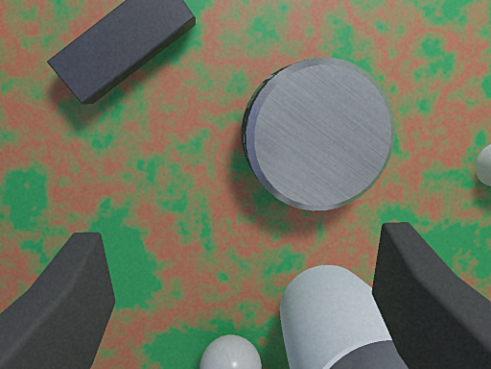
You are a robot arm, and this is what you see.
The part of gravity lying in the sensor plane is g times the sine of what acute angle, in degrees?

14

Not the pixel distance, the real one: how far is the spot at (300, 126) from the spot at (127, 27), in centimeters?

10.4

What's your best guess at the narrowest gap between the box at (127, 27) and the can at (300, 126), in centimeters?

5.0

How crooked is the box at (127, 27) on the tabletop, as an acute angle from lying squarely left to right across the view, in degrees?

36

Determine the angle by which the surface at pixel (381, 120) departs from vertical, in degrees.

90

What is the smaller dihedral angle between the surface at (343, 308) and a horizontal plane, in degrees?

87

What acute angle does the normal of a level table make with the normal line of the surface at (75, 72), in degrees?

0

